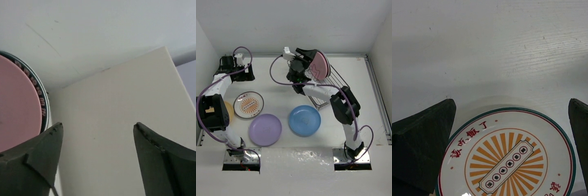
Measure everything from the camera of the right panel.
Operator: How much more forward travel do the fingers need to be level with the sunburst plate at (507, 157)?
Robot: About 0.8 centimetres along the axis.
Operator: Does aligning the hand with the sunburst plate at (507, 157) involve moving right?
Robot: No.
